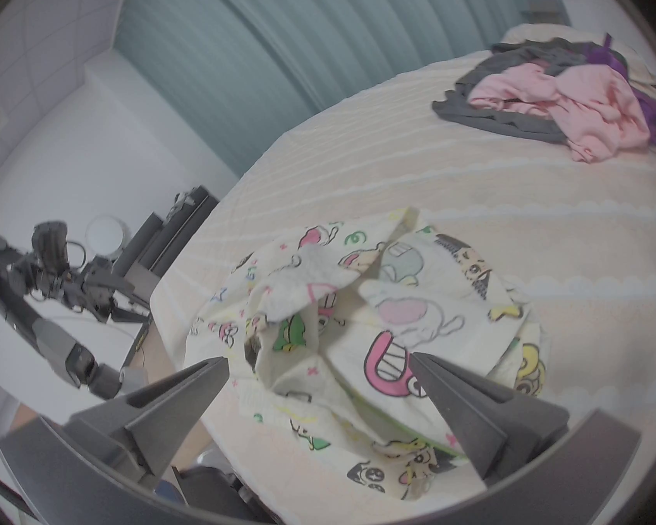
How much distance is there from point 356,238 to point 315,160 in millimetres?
427

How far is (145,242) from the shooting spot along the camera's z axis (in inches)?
65.88

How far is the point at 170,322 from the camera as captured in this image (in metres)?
0.413

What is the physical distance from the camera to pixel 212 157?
214.6cm

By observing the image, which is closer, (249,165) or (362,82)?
(362,82)

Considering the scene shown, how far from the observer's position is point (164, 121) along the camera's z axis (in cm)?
160.4

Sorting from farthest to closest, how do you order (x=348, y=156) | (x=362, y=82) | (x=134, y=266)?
1. (x=134, y=266)
2. (x=362, y=82)
3. (x=348, y=156)

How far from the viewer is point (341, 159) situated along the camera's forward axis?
0.411 metres

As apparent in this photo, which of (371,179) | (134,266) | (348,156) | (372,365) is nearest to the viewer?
(372,365)

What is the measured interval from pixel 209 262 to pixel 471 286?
1.819ft

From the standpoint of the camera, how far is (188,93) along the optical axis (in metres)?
1.409

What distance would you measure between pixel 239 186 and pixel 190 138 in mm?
1921

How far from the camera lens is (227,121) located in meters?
1.660

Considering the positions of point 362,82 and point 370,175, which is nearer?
point 370,175

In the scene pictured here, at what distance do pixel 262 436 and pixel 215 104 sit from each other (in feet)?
8.025

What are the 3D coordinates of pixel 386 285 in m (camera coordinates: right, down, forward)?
(0.040, 0.016, 0.134)

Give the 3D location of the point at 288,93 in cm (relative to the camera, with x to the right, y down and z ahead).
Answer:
(-29.5, -135.1, 128.2)

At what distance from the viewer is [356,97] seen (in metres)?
0.863

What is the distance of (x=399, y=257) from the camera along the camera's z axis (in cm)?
14.1

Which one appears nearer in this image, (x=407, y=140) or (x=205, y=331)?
(x=205, y=331)

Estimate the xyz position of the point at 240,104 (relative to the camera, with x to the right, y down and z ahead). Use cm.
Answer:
(-79.6, -148.0, 145.4)

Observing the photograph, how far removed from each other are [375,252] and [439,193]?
0.418ft

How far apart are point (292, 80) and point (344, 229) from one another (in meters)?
1.707
